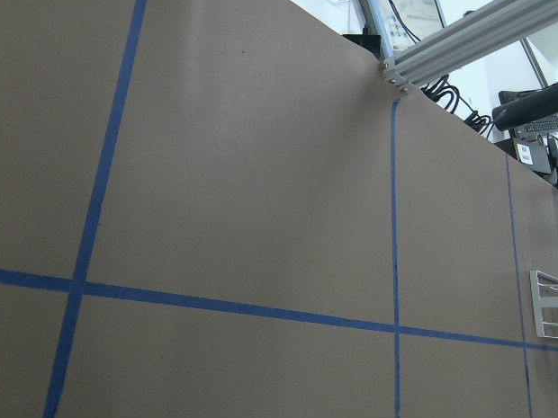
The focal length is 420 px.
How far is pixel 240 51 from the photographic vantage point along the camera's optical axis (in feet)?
1.56

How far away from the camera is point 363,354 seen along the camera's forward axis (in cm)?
50.3

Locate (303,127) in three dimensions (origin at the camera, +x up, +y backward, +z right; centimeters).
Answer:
(10.1, -51.7, 3.1)

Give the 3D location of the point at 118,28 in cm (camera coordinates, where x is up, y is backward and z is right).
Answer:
(16.7, -38.5, -14.8)

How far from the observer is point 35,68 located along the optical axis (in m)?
0.33

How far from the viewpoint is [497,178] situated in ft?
2.79

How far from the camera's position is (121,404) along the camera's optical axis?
1.062ft

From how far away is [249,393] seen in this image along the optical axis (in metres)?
0.40

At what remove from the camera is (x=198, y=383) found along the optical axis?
366 millimetres

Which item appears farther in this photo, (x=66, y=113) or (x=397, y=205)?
(x=397, y=205)

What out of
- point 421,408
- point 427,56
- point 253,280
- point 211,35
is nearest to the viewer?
point 253,280

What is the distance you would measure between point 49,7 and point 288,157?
0.886 feet

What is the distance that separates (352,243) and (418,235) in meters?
0.15

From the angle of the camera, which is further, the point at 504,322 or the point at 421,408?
the point at 504,322

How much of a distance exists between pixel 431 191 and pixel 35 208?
1.853ft

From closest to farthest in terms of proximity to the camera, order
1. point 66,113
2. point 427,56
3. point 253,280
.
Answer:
point 66,113
point 253,280
point 427,56

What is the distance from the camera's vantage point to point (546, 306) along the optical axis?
2.705 ft

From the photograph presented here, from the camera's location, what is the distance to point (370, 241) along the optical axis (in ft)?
1.82

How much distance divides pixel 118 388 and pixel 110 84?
0.26m

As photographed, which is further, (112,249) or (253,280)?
(253,280)

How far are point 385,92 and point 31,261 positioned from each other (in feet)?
1.75

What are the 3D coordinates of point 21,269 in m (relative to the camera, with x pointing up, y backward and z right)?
(-0.043, -0.300, -0.185)

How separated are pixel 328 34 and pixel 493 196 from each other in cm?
48.0
